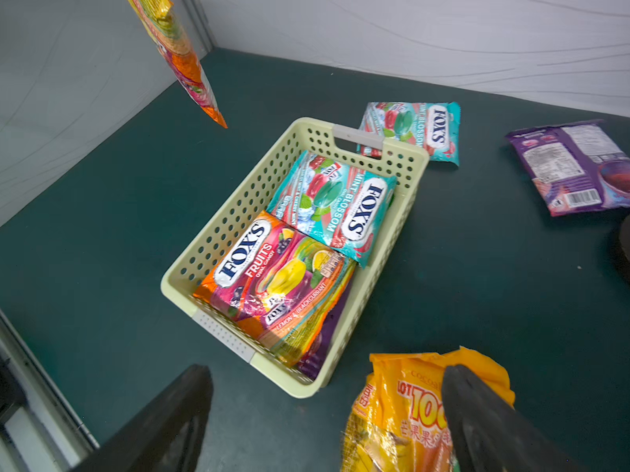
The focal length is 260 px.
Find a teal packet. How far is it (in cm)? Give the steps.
Position in the image: (330, 200)
Endpoints: (281, 184), (381, 222)
Size in the image = sqrt((381 - 281)**2 + (222 - 184)**2) = 107 px
Actual size ~ 15.9 cm
Distance from the camera = focal length * actual size / size in the image = 260 * 15.9 / 107 = 38.6 cm
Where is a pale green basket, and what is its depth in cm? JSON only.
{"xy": [404, 159], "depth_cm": 36.2}
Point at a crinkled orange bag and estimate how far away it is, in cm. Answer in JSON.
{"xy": [396, 431], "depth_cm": 22.3}
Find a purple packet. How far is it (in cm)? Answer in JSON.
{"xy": [585, 174], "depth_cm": 36.0}
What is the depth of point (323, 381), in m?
0.235
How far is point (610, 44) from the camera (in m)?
0.377
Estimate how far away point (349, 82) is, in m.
0.607
